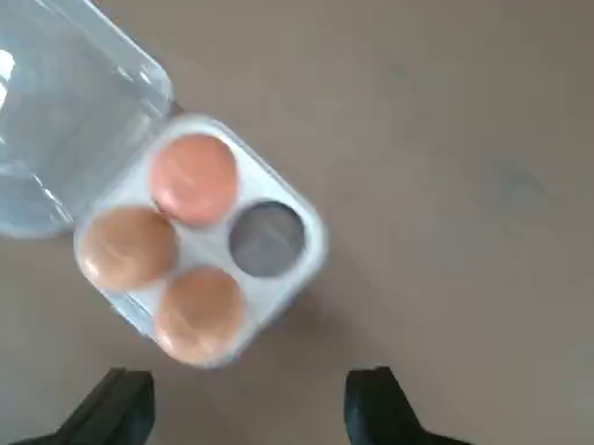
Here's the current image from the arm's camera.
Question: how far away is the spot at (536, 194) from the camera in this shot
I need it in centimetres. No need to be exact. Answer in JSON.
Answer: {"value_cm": 26}

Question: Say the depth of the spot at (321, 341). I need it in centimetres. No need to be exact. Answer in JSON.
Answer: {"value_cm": 26}

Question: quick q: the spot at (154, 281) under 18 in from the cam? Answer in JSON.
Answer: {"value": true}

